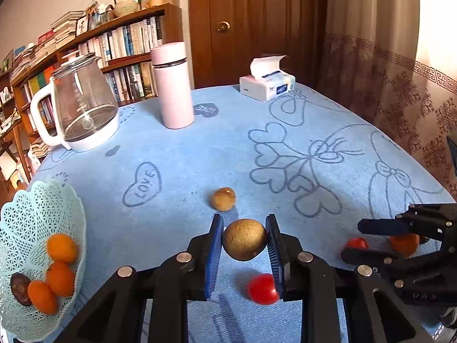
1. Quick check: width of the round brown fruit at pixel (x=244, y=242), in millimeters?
Roughly 27 millimeters
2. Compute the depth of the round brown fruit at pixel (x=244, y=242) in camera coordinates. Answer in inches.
Roughly 4.1 inches
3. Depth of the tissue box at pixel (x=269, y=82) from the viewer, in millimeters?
Roughly 431 millimeters
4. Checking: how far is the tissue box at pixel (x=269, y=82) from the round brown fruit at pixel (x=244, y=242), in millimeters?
Roughly 416 millimeters
